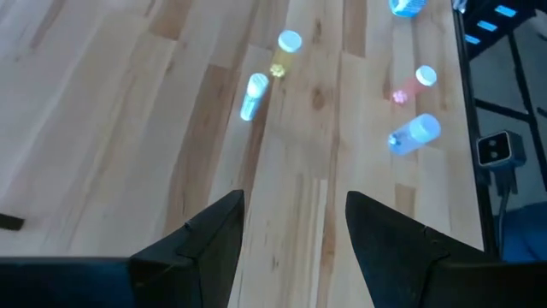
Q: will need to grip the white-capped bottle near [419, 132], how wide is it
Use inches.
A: roughly 1.3 in
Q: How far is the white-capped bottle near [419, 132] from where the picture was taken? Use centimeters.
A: The camera is 32.8 cm from the white-capped bottle near [419, 132].
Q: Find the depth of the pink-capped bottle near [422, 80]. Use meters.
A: Maybe 0.354 m.
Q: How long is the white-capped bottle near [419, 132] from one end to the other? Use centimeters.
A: I'd put the white-capped bottle near [419, 132] at 6.8 cm.
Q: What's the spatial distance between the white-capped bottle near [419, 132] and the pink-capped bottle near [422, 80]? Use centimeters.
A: roughly 7.6 cm
